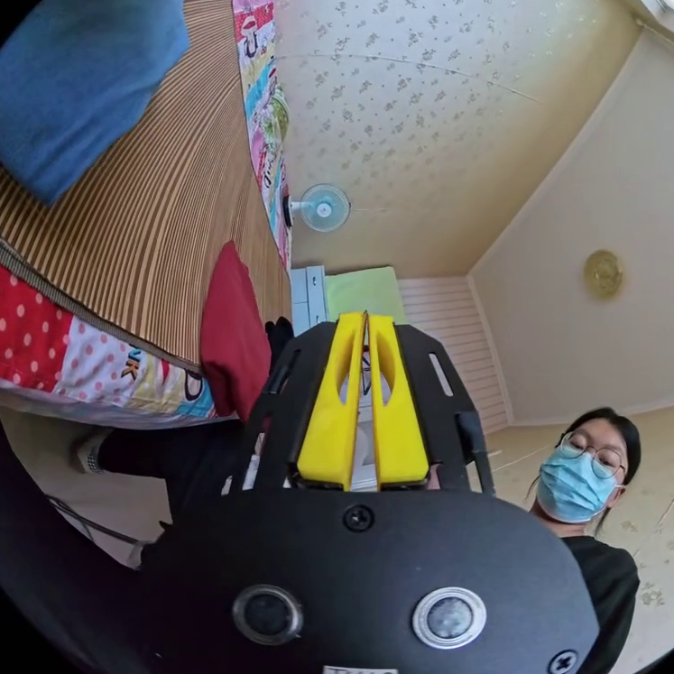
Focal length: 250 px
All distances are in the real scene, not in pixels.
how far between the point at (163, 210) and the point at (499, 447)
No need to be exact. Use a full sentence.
The point at (163, 210) and the point at (499, 447) sit about 3.1 m from each other.

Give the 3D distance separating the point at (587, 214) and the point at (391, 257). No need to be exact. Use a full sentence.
The straight-line distance between the point at (587, 214) and the point at (391, 257) is 2.4 m.

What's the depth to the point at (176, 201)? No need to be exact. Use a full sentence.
The camera is separated from the point at (176, 201) by 0.4 m.

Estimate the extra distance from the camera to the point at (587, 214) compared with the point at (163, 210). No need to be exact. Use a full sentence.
The extra depth of the point at (587, 214) over the point at (163, 210) is 1.1 m.

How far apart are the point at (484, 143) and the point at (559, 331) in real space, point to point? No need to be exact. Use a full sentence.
The real-world distance between the point at (484, 143) and the point at (559, 331) is approximately 2.1 m.

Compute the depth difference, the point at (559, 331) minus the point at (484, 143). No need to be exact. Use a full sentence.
The front-to-back separation from the point at (484, 143) back to the point at (559, 331) is 0.5 m.

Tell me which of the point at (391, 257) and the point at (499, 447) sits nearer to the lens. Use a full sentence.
Out of the point at (391, 257) and the point at (499, 447), closest to the camera is the point at (499, 447).

